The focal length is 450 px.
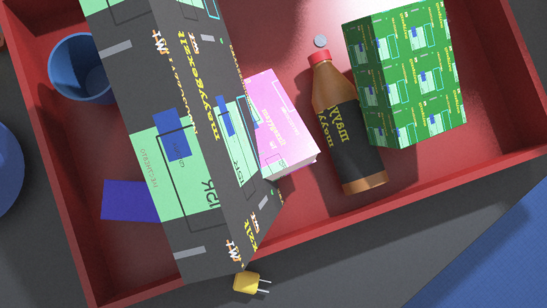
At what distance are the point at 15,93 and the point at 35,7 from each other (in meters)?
0.118

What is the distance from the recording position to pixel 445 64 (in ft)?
1.699

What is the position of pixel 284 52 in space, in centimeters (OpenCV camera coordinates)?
(1.5, -14.0, 62.7)

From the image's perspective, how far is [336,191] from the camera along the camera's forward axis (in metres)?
0.611

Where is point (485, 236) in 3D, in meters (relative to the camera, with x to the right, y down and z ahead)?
(0.608, 0.236, 1.304)

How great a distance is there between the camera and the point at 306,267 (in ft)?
1.977

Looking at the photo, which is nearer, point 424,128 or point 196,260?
point 196,260

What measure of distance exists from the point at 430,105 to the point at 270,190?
0.208 m

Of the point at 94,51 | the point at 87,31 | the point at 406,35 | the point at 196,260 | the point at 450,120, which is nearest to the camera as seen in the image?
the point at 196,260

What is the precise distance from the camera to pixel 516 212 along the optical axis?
1315 mm

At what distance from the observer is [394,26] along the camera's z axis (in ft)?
1.601

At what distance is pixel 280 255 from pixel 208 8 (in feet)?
1.060

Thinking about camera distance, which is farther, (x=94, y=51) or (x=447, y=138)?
(x=447, y=138)

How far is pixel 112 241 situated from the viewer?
592 mm

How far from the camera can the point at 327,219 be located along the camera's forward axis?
59.1 cm

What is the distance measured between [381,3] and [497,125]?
0.234m

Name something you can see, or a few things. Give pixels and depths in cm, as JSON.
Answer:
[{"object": "coin", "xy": [320, 40], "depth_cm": 62.9}, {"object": "cup", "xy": [79, 70], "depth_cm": 58.9}, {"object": "box", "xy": [405, 73], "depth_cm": 49.9}, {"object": "bottle", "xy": [344, 127], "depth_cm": 56.1}]

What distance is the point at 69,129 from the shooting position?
60.4 centimetres
